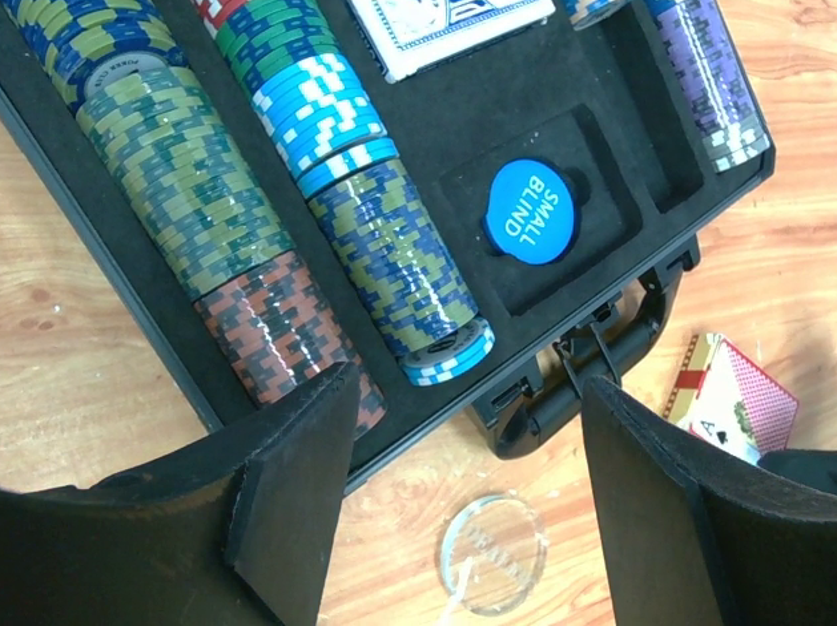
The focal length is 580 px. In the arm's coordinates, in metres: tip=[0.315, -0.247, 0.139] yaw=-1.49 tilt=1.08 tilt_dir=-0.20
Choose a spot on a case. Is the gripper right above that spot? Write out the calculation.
Case: pixel (430, 121)
Going straight down, the gripper lands at: (378, 385)
Gap right in the image ~ 0.015 m
Gap up in the image ~ 0.106 m
Image right, in the arm's axes = (cos(yaw), sin(yaw)) = (cos(-1.49), sin(-1.49)) = (0.081, -0.997)
Image up, in the arm's axes = (-sin(yaw), cos(yaw)) = (0.997, 0.081)
Move = gap right * image right + gap up * image up = 0.015 * (0.081, -0.997) + 0.106 * (0.997, 0.081) = (0.107, -0.006) m
New position = tip + move = (0.315, -0.247) + (0.107, -0.006) = (0.422, -0.253) m
Length of the move = sqrt(0.107**2 + (-0.006)**2) = 0.107 m
Lined up (within 0.02 m)? 0.107 >= 0.02, so no
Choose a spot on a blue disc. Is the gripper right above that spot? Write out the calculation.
Blue disc: pixel (532, 211)
Going straight down, the gripper lands at: (378, 385)
Gap right in the image ~ 0.076 m
Gap up in the image ~ 0.083 m
Image right, in the arm's axes = (cos(yaw), sin(yaw)) = (cos(-1.49), sin(-1.49)) = (0.081, -0.997)
Image up, in the arm's axes = (-sin(yaw), cos(yaw)) = (0.997, 0.081)
Move = gap right * image right + gap up * image up = 0.076 * (0.081, -0.997) + 0.083 * (0.997, 0.081) = (0.089, -0.069) m
New position = tip + move = (0.315, -0.247) + (0.089, -0.069) = (0.404, -0.316) m
Length of the move = sqrt(0.089**2 + (-0.069)**2) = 0.113 m
Lined up (within 0.02 m)? 0.113 >= 0.02, so no
